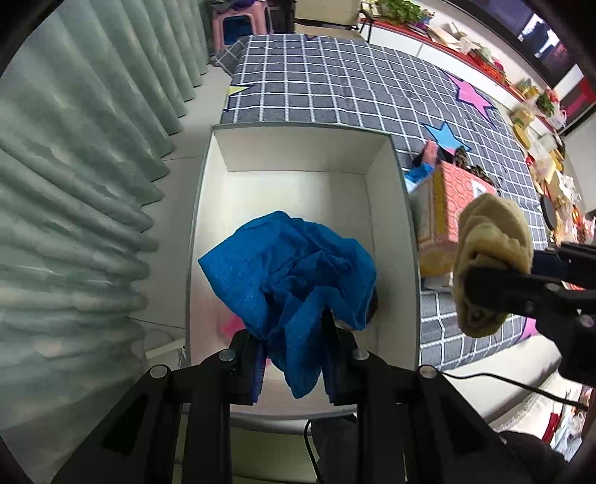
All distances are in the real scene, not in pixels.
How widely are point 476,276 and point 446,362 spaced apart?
0.871ft

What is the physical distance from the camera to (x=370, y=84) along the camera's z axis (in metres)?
0.355

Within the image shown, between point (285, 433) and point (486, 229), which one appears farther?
point (285, 433)

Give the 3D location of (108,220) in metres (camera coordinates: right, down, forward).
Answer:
(-0.569, -0.102, 0.535)

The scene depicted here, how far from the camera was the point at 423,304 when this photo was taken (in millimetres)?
275

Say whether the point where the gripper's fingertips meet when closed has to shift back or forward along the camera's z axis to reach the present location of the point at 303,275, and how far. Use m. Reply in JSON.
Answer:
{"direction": "back", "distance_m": 0.042}

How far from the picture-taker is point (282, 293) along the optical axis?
0.082 m

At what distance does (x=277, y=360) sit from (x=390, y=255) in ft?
0.631

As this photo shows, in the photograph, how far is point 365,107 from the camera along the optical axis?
33.8 cm

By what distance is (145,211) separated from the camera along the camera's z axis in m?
0.842

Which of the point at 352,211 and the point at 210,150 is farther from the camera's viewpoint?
the point at 352,211

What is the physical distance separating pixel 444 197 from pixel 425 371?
146 millimetres

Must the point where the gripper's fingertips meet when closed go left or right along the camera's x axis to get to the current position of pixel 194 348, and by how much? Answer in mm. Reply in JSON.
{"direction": "left", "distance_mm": 83}

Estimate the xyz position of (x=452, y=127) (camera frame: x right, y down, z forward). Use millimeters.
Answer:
(346, -271, 349)

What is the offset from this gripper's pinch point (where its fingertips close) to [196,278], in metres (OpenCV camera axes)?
(-0.084, -0.013, 0.057)

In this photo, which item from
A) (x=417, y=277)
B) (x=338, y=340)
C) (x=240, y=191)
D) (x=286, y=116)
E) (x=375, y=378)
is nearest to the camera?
(x=375, y=378)

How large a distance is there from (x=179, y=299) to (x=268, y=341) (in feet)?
2.724

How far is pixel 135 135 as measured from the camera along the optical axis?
59.2 cm

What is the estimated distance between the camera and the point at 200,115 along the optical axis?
0.950 metres

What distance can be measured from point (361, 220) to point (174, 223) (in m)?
0.795

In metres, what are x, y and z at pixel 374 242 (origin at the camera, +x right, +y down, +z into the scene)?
(0.106, -0.013, 0.282)

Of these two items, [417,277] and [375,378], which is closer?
[375,378]

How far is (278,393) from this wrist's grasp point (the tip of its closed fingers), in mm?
133

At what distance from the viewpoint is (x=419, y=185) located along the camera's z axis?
0.198 m

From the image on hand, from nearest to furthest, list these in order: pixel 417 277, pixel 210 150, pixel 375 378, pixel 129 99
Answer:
pixel 375 378, pixel 417 277, pixel 210 150, pixel 129 99

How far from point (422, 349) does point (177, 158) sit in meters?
1.109

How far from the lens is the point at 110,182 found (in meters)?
0.573
